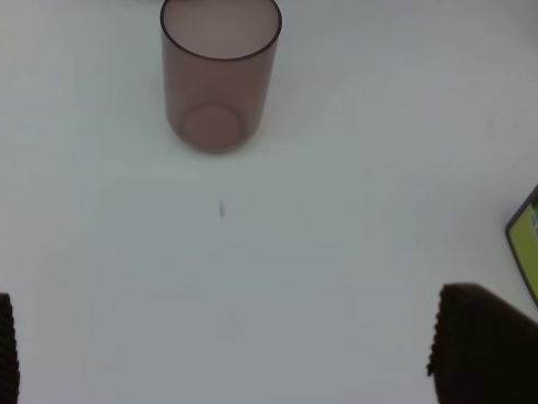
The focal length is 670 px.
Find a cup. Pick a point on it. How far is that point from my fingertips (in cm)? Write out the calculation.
Where the fingertips would meet: pixel (224, 310), depth: about 12.4 cm
Cup: pixel (220, 24), depth: about 39.9 cm
Forward = object depth - fingertip depth = 39.9 - 12.4 = 27.5 cm
Right of the fingertips: about 0.5 cm
Down from the fingertips: about -10.2 cm
Total distance = sqrt(forward^2 + right^2 + down^2) = sqrt(27.5^2 + 0.5^2 + (-10.2)^2) = 29.3 cm
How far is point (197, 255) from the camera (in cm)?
38.9
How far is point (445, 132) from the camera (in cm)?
45.5
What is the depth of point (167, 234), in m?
0.397
